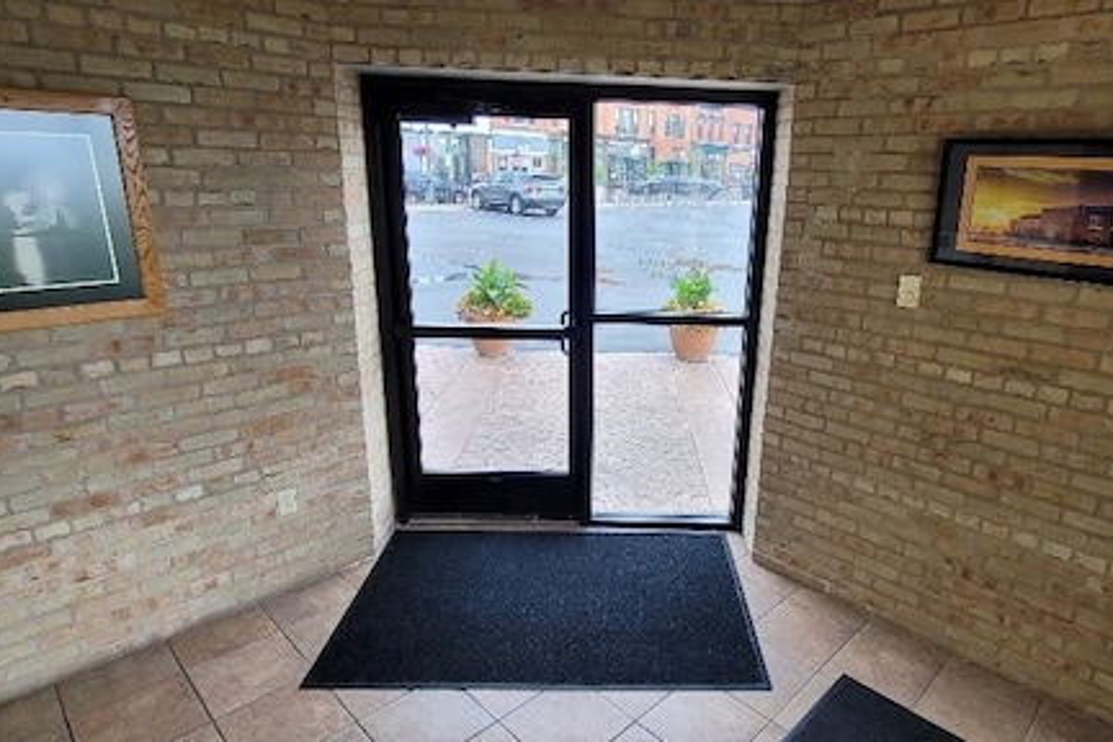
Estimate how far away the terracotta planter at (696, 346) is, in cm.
441.0
